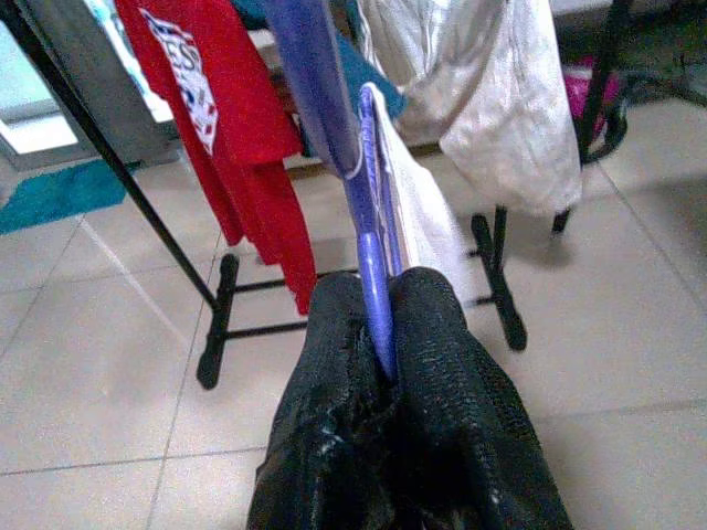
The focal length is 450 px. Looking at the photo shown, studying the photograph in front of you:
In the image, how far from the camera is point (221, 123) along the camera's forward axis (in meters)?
0.530

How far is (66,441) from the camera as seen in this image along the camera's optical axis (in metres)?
0.939

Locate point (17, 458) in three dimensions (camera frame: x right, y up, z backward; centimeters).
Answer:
(-70.0, -41.5, -93.6)

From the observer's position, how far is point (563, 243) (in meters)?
1.060

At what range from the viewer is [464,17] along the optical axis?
1.668 feet

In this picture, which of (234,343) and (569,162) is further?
(234,343)

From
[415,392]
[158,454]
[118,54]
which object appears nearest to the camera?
[415,392]

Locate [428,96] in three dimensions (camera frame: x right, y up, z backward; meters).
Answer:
(0.099, 0.216, -0.592)

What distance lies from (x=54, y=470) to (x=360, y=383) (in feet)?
3.641

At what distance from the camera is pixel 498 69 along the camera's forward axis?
533 millimetres

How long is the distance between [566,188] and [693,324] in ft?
1.586

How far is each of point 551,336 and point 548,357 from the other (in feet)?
0.161

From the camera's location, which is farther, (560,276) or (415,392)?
(560,276)

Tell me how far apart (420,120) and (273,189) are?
0.231m

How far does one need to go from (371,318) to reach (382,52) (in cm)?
59.6

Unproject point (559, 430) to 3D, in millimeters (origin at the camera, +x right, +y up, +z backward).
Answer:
(365, -300, -788)

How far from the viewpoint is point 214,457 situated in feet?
2.814

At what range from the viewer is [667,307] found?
2.922ft

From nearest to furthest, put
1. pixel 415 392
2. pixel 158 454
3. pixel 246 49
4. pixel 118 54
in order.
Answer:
pixel 415 392 → pixel 246 49 → pixel 158 454 → pixel 118 54

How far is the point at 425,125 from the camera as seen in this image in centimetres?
62.6

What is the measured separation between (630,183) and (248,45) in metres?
1.048

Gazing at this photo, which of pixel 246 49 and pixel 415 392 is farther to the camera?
pixel 246 49

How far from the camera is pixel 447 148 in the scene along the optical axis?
0.649 meters
